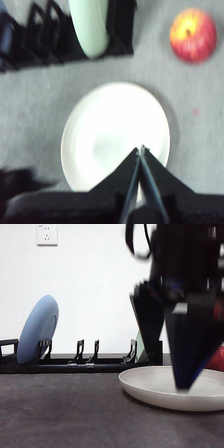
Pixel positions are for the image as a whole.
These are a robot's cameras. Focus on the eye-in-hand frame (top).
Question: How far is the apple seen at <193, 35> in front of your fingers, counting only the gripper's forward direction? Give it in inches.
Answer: 8.7 in

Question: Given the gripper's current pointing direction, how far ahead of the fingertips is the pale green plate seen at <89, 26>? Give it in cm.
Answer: 21.6 cm

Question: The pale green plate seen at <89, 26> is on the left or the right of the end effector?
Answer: left

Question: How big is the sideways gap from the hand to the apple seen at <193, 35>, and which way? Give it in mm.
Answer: 73 mm right

